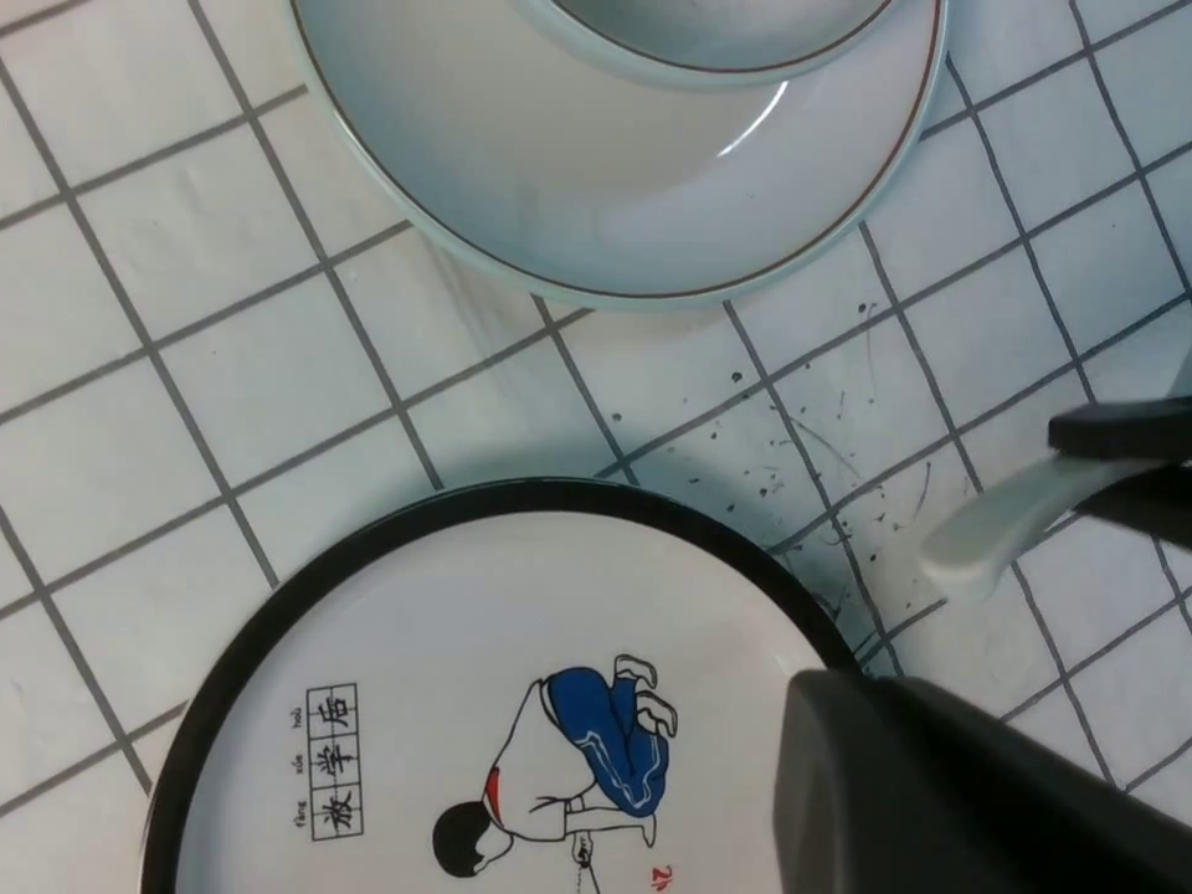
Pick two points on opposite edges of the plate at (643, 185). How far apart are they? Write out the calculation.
Actual span ≈ 14.5 cm
Edges: (356, 153), (904, 153)
Apparent span = 904 − 356 = 548 px
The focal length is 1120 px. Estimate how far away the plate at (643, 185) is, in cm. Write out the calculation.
Distance from the camera = focal length × actual span ÷ apparent span = 1120 × 14.5 ÷ 548 = 29.6 cm
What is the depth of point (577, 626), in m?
0.287
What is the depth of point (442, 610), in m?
0.277
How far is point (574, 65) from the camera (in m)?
0.289
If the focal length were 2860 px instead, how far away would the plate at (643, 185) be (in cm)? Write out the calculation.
Distance from the camera = focal length × actual span ÷ apparent span = 2860 × 14.5 ÷ 548 = 75.7 cm
